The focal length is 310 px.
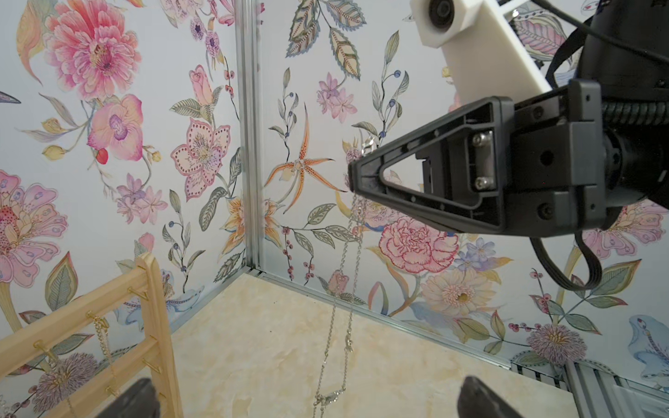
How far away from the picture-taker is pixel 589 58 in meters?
0.198

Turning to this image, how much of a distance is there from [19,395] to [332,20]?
0.756 metres

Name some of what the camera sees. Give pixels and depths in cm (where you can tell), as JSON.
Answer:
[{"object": "jewelry display stand", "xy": [154, 329], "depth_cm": 33.5}, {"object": "necklace", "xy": [343, 315]}, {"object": "tabletop", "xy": [254, 382], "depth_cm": 50.9}]

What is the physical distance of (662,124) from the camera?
18.7 centimetres

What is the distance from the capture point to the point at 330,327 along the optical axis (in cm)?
64.7

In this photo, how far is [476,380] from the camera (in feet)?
0.305

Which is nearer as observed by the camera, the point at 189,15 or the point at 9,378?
the point at 9,378

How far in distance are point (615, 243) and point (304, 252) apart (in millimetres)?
601

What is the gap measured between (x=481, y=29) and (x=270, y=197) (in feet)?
2.187

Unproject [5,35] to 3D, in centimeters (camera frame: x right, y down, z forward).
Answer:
(-37.1, -18.3, 32.4)

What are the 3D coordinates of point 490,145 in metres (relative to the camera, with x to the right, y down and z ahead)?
(0.077, -0.030, 0.164)

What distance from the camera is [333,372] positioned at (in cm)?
54.8

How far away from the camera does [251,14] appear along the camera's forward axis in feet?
2.146

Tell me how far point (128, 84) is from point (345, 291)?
610mm

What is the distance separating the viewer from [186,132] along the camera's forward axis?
22.99 inches

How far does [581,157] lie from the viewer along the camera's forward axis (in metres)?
0.145

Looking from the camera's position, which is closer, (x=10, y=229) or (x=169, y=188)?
(x=10, y=229)

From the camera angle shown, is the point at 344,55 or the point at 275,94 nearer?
the point at 344,55
